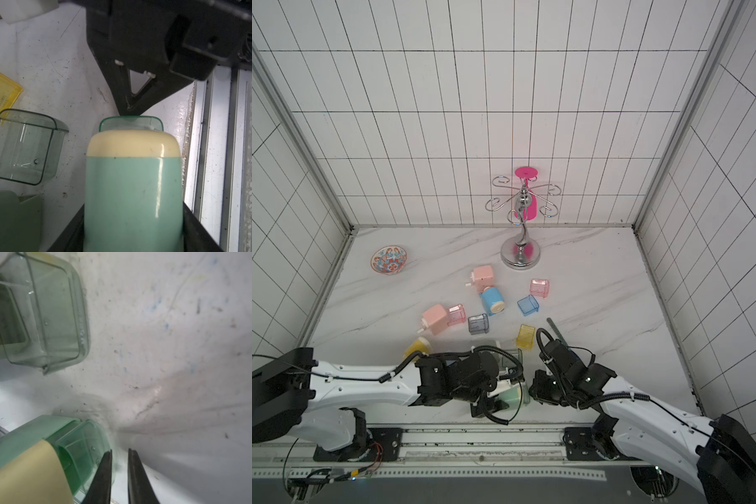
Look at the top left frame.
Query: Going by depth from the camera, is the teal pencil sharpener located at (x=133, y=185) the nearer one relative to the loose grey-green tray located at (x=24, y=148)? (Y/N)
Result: Y
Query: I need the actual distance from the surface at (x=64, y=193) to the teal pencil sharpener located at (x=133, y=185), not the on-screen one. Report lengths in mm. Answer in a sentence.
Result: The real-world distance between the surface at (x=64, y=193) and the teal pencil sharpener located at (x=133, y=185) is approximately 106 mm.
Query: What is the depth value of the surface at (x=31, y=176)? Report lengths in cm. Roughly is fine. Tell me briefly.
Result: The surface at (x=31, y=176) sits 14 cm from the camera.
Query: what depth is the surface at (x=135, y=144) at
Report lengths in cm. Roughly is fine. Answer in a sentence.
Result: The surface at (x=135, y=144) lies at roughly 7 cm from the camera.
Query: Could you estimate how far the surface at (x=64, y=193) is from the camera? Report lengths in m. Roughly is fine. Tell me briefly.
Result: The surface at (x=64, y=193) is at a depth of 0.14 m.
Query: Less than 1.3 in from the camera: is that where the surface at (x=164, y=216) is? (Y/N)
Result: N
